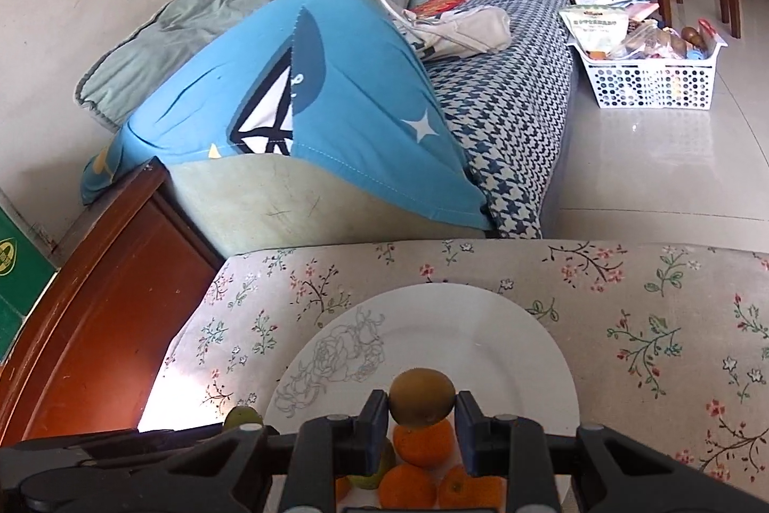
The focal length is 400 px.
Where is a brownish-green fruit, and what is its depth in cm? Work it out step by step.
Location: (422, 394)
Edges: (422, 368), (422, 426)
Span in the image = 426 - 368 = 58 px
Physical span ≈ 2.1 cm
Depth = focal length · physical span / span in the image = 400 · 2.1 / 58 = 14.5 cm
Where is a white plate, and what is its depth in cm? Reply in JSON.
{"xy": [496, 353], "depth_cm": 23.0}
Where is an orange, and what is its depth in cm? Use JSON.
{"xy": [404, 488], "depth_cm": 18.2}
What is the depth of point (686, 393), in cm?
17.8
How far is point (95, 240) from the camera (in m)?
0.294
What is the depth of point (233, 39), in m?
0.217
